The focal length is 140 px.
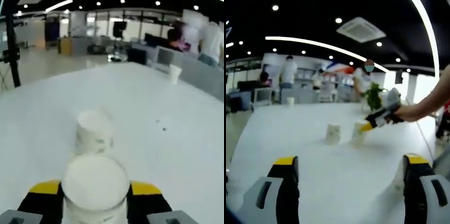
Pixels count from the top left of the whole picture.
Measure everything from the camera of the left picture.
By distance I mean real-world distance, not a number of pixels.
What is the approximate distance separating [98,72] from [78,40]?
447.7 centimetres

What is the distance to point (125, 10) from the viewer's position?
14.089 ft

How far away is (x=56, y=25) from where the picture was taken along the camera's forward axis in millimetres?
4502

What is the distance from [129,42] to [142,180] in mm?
5117

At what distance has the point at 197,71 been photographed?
0.74 metres

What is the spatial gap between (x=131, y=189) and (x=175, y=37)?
2.14 metres

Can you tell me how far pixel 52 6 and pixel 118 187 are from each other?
6.45m

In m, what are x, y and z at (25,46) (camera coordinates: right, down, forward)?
(-3.375, -2.748, 4.321)

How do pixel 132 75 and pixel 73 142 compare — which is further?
pixel 132 75

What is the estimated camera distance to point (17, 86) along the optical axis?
1.843 feet

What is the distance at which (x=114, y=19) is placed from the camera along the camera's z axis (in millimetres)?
4559

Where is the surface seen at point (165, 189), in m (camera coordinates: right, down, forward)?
(0.096, 0.128, 0.194)

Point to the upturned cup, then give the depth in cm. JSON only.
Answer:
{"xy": [95, 187], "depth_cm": 8.9}

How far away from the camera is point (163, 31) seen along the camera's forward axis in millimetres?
4163

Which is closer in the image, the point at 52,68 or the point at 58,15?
the point at 52,68

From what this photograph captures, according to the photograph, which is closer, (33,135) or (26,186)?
(26,186)

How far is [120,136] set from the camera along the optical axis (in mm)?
296

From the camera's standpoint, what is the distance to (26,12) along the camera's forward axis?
374.6cm

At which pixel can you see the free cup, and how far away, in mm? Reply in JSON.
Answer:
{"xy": [94, 133], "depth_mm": 183}
